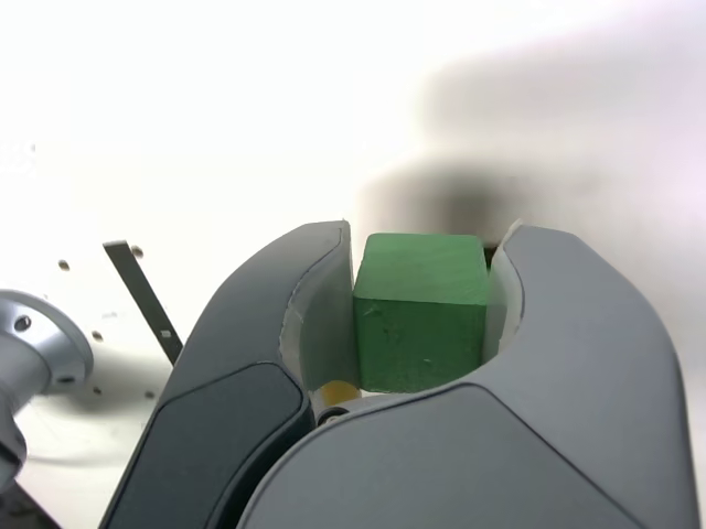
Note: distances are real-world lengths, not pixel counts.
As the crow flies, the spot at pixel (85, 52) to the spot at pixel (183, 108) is six centimetres.
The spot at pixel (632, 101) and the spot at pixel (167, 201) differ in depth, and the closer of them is the spot at pixel (632, 101).
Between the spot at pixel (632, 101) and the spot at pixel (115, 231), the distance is thirty-one centimetres.
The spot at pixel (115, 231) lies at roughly twenty-nine centimetres from the camera.
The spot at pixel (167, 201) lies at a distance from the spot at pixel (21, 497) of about forty-eight centimetres.
